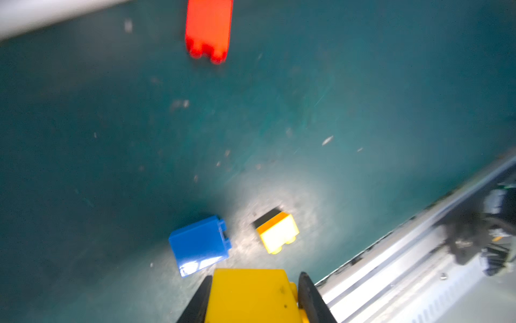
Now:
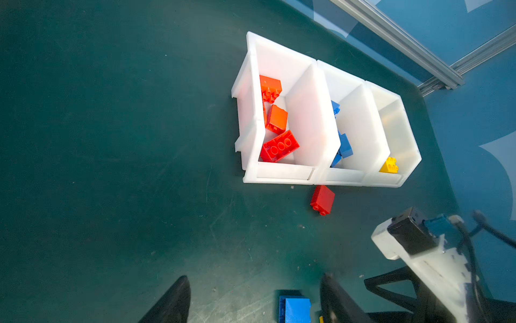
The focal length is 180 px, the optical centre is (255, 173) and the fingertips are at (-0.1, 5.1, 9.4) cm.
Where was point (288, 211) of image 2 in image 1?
[139, 85]
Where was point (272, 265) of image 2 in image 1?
[140, 195]
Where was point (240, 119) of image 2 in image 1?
out of view
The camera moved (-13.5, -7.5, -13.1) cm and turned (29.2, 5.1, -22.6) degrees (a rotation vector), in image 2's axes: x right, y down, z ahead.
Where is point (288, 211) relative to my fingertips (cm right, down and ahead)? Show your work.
Same point in image 1: (139, 85)
Lens distortion: small
With the camera's turn undone = (139, 85) rotated by (-29.2, -5.1, 22.6) degrees = (158, 143)
Shift in x = 158 - 288 = -130 px
Pixels from centre = 158 - 255 = -97 px
Depth = (focal length * move right - pixels from centre * move ahead) / shift = (180 * (-13.5) - (-97) * (-13.1)) / (-130) = (-2430 - 1270.7) / (-130) = -3700.7 / (-130) = 28.5 cm
Right of the camera ≈ 5.3 cm
Down from the camera ≈ 5.7 cm
From the fingertips = (right, down, depth) - fingertips = (5.3, 5.7, 28.5) - (-0.1, 5.1, 9.4) = (5.4, 0.6, 19.1) cm
Would closing now pinch that exact spot? no
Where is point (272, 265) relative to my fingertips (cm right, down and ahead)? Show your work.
Same point in image 1: (140, 195)
Lens distortion: small
With the camera's turn undone = (140, 195) rotated by (-29.2, -5.1, 22.6) degrees = (77, 240)
Shift in x = 77 - 272 = -195 px
Pixels from centre = 77 - 255 = -178 px
Depth = (focal length * move right - pixels from centre * move ahead) / shift = (180 * (-13.5) - (-178) * (-13.1)) / (-195) = (-2430 - 2331.8) / (-195) = -4761.8 / (-195) = 24.4 cm
Right of the camera ≈ 2.4 cm
Down from the camera ≈ 11.6 cm
From the fingertips = (right, down, depth) - fingertips = (2.4, 11.6, 24.4) - (-0.1, 5.1, 9.4) = (2.5, 6.5, 15.0) cm
Would closing now pinch that exact spot? no
